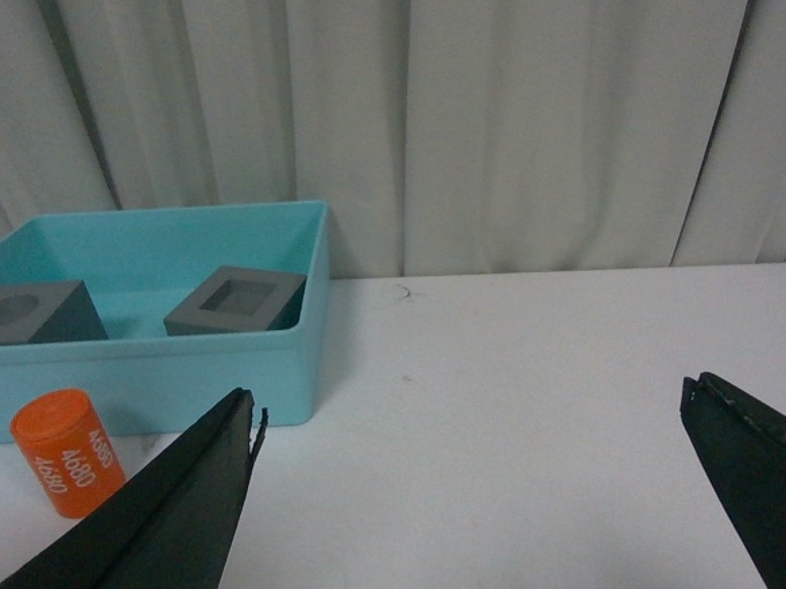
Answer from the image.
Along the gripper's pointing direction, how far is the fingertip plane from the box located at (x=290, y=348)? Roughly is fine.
23 centimeters
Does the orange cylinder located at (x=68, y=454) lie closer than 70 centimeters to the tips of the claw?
Yes
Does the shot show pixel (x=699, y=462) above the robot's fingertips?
No
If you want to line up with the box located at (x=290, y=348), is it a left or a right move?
Left
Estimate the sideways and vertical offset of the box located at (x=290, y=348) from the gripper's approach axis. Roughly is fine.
Left: 9 centimeters, down: 17 centimeters
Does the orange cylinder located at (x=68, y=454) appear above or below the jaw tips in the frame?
Below
